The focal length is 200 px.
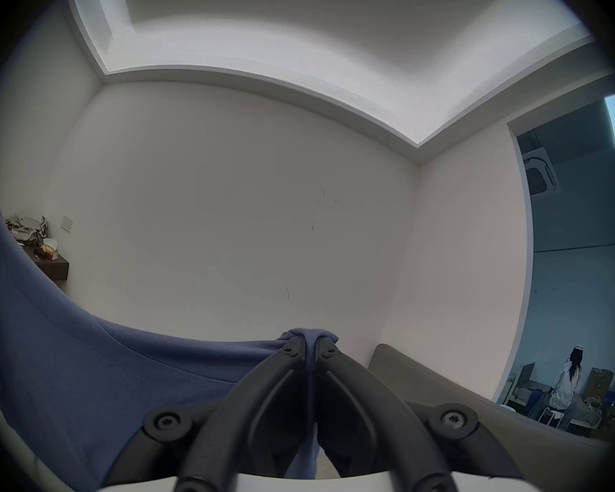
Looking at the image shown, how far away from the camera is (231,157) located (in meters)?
1.10

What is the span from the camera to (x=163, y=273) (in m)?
0.95

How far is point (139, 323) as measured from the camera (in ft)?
2.88

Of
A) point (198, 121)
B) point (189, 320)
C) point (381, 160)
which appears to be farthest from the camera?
point (381, 160)

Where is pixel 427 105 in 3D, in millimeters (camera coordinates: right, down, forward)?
(927, -1109, 1137)

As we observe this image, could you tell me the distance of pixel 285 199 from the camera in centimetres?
114.3

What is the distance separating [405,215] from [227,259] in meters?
1.20

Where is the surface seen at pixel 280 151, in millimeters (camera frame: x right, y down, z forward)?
(-171, -591, 1168)

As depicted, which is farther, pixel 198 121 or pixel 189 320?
pixel 198 121

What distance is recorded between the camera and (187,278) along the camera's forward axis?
980 mm

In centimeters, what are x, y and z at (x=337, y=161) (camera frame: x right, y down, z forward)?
(19.5, -55.4, 124.6)

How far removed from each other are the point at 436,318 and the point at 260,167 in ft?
4.22

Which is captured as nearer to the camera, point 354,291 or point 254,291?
point 254,291

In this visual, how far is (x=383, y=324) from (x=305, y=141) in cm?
130.5

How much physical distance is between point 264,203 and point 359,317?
888 millimetres

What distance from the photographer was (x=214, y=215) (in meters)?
1.05

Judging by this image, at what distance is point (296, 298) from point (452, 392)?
0.91 metres

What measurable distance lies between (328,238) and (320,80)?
49.07 inches

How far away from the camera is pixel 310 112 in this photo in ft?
4.11

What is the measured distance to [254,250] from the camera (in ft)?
3.53

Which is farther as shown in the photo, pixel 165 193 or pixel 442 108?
pixel 442 108

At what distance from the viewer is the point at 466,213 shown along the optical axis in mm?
860

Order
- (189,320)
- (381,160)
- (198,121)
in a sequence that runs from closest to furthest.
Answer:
(189,320), (198,121), (381,160)
